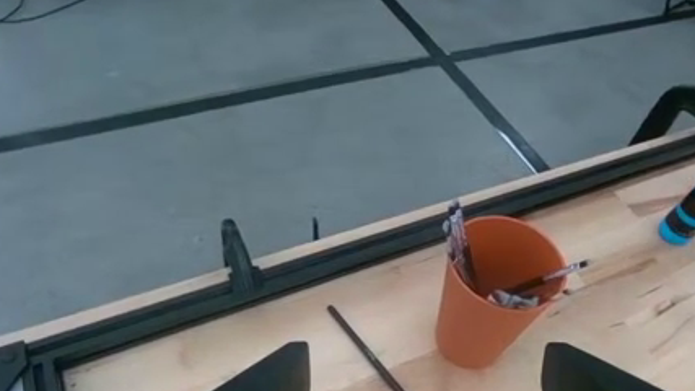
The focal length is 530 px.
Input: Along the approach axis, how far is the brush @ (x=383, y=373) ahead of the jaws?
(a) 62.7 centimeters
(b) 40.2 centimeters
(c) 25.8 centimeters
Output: c
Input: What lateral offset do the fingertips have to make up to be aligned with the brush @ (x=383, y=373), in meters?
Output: left: 0.015 meters
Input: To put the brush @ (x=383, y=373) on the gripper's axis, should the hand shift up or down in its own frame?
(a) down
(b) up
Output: a
